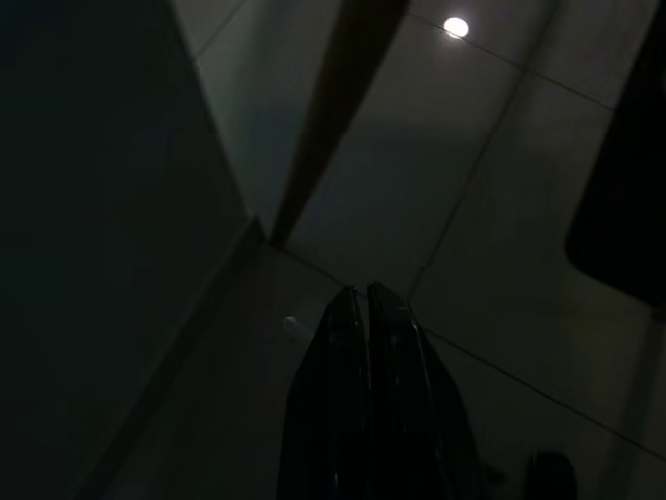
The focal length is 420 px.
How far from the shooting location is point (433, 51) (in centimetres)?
85.3

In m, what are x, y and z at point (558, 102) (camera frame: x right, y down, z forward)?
(0.452, -0.297, 0.836)

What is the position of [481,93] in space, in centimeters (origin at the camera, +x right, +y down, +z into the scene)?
(29.3, -31.5, 83.4)

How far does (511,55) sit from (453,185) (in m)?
0.326

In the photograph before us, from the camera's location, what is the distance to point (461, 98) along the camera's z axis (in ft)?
2.723

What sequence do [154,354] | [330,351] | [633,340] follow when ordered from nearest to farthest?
1. [330,351]
2. [154,354]
3. [633,340]

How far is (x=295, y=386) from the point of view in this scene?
0.249ft

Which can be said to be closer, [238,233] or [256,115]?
[238,233]

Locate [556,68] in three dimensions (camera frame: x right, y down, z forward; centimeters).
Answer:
(45.9, -37.7, 85.6)

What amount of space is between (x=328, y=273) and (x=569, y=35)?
0.734m

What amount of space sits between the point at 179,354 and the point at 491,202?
1.992ft

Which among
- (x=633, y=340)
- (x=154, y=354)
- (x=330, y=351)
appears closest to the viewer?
(x=330, y=351)

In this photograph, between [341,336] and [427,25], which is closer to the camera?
[341,336]

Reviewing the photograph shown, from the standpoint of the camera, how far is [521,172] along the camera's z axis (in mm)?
800

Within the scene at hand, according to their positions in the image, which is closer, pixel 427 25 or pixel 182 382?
pixel 182 382

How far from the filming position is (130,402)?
0.530m

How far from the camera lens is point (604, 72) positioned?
0.857m

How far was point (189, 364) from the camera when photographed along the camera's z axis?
2.116 feet

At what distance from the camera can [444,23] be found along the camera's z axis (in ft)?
2.862

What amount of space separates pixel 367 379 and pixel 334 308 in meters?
0.022

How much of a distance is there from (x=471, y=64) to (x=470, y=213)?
1.064 feet

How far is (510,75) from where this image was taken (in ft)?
2.778

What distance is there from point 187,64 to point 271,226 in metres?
0.417
